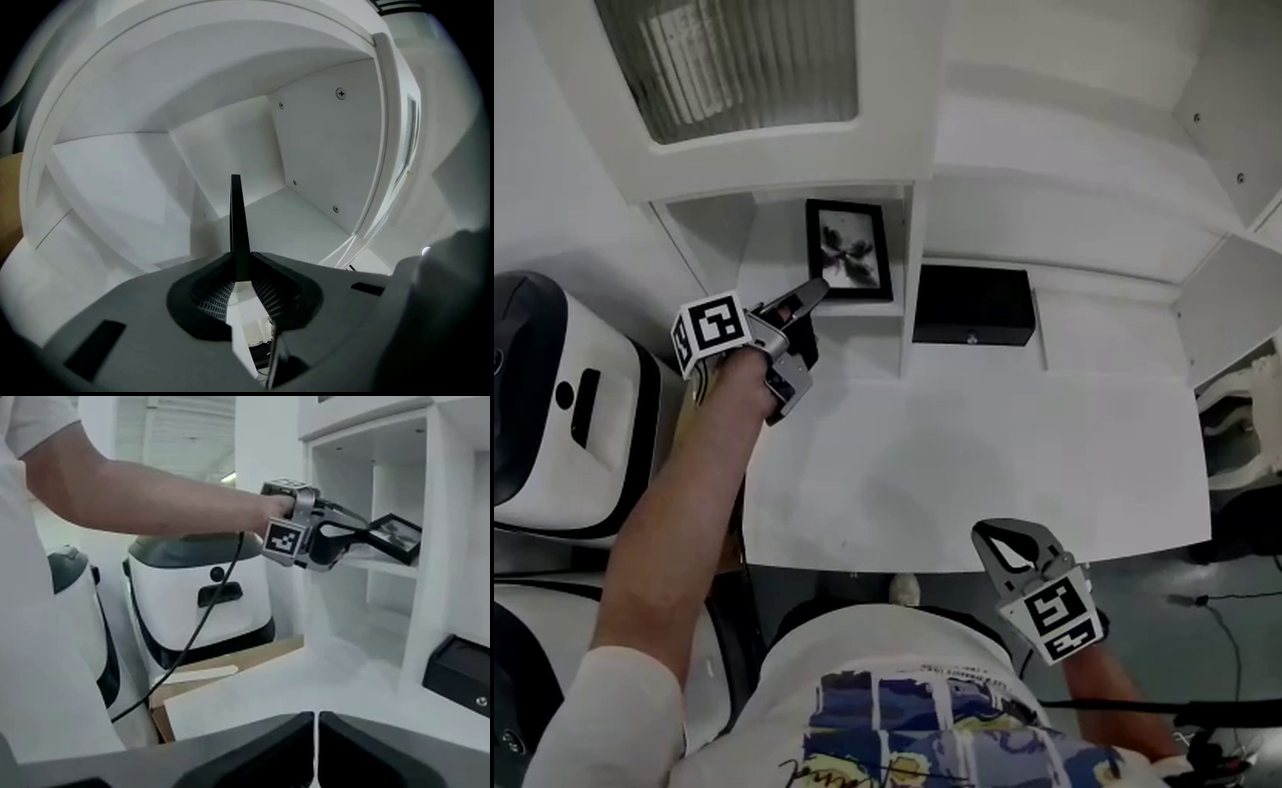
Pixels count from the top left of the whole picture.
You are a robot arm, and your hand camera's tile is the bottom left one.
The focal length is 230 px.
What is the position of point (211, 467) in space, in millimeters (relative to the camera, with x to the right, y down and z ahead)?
(-752, -2417, 4464)

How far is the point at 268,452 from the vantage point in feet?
3.55

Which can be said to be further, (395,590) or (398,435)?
(395,590)

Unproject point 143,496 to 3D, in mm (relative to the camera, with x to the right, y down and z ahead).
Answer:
(-130, -117, 289)

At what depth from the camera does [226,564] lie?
2.757ft

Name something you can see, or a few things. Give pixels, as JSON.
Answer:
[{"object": "brown cardboard box", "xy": [261, 658]}]

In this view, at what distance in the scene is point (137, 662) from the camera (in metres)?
1.40

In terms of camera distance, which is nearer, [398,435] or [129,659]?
[398,435]

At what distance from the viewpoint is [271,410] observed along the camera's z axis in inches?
39.56

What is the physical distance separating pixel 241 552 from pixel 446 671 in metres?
0.74

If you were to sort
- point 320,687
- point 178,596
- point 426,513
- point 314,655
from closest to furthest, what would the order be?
point 426,513 < point 320,687 < point 314,655 < point 178,596

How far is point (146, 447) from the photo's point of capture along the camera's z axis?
3.35 meters

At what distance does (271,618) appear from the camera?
99.6 cm

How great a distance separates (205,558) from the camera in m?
0.81

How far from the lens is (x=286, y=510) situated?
0.34 m

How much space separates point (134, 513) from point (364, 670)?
50.2 cm

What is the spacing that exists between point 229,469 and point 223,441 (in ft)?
3.48

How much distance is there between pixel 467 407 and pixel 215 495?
1.200ft
